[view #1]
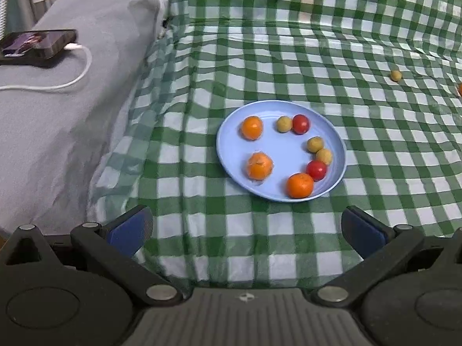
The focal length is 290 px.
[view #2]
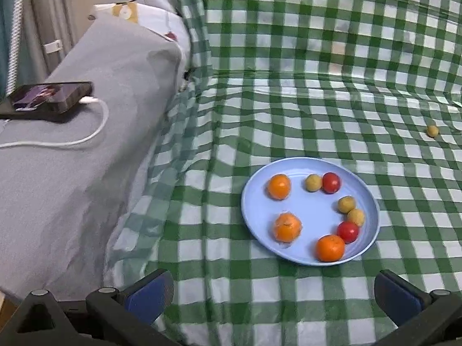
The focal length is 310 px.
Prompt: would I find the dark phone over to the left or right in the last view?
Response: left

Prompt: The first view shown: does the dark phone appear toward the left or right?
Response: left

